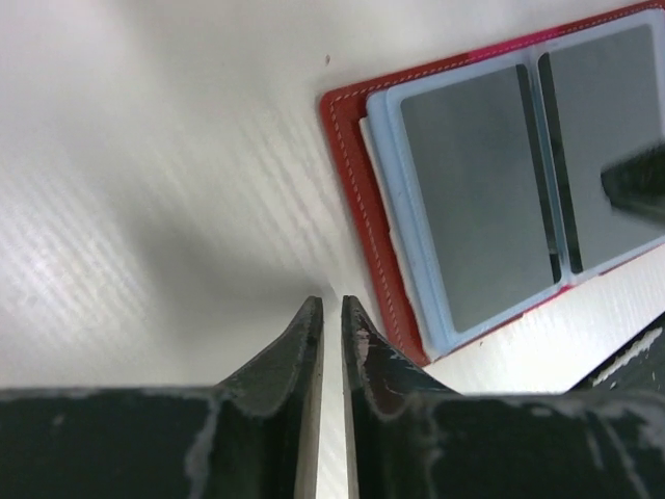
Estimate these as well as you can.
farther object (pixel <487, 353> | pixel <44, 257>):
Pixel <487, 353>.
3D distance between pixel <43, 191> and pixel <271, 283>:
6.9 centimeters.
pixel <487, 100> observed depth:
15.6 centimeters.
